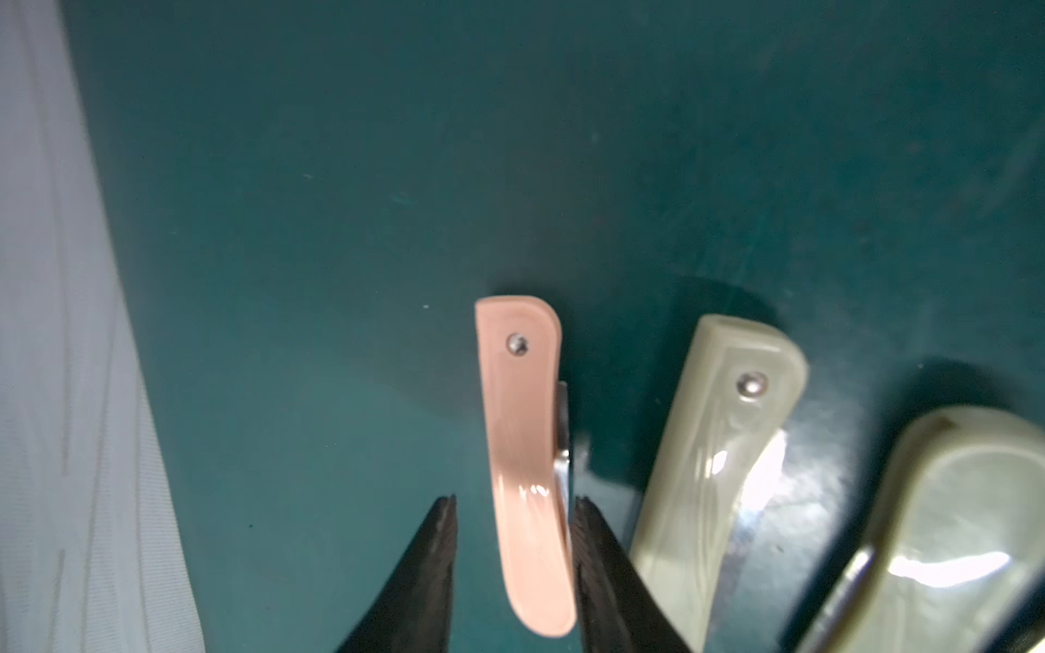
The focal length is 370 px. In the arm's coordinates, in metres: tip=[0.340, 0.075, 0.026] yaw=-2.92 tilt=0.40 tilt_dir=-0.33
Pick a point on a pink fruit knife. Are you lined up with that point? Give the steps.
Pink fruit knife: at (527, 481)
Where the gripper would land: (524, 509)
Error right in the picture ~ 0.001 m
Error up in the picture ~ 0.008 m
Picture right, in the arm's axes = (cos(yaw), sin(yaw)) = (cos(-2.92), sin(-2.92)) = (-0.976, -0.220)
Picture up, in the arm's axes = (-sin(yaw), cos(yaw)) = (0.220, -0.976)
Move = error right * picture right + error up * picture up = 0.001 * (-0.976, -0.220) + 0.008 * (0.220, -0.976) = (0.001, -0.008) m
New position = tip + move = (0.340, 0.075) + (0.001, -0.008) = (0.341, 0.067) m
Length of the move = sqrt(0.001**2 + (-0.008)**2) = 0.008 m
Lined up (within 0.02 m)? 0.008 < 0.02, so yes
